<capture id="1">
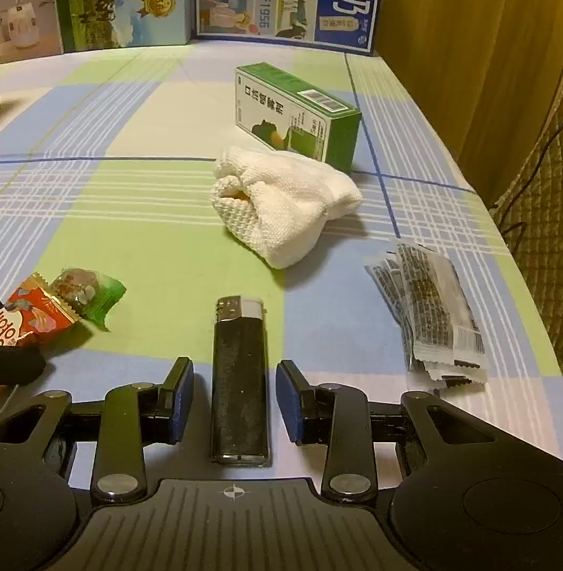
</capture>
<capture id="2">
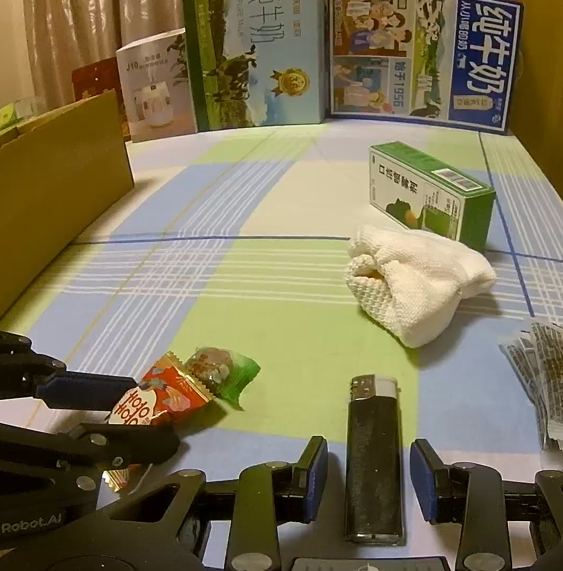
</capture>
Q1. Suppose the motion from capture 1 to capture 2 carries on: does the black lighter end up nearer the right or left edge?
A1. right

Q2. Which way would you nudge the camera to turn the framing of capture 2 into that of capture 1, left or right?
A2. right

